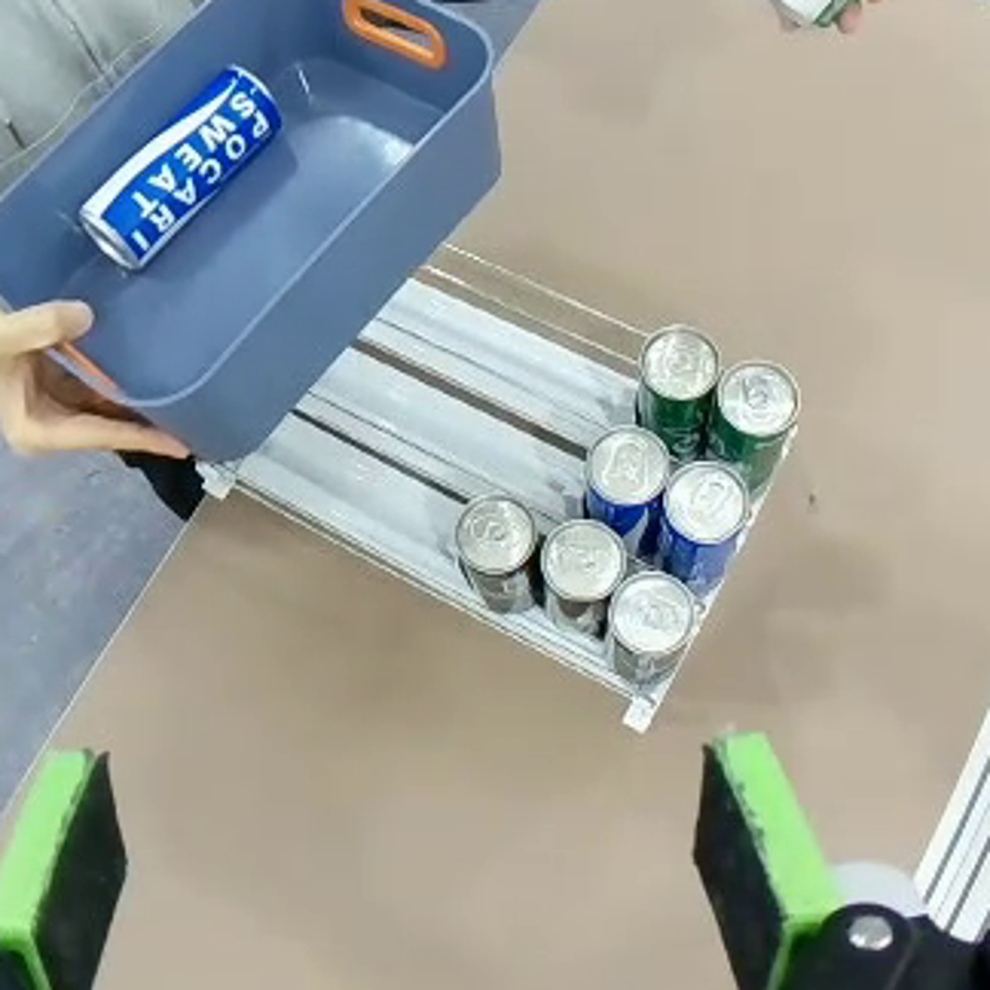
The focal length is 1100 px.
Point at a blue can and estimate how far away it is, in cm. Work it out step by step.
Position in the image: (157, 190)
Edge pixels: (152, 137), (213, 197)
Apparent size = √((213 − 152)² + (197 − 137)²) = 86 px
Real size ≈ 5.3 cm
Depth = focal length × real size ÷ apparent size = 1100 × 5.3 ÷ 86 = 67.8 cm
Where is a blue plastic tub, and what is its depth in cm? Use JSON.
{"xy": [383, 59], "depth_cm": 67.2}
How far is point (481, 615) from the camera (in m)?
0.77
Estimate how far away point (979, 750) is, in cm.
80.4
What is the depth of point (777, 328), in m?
0.83
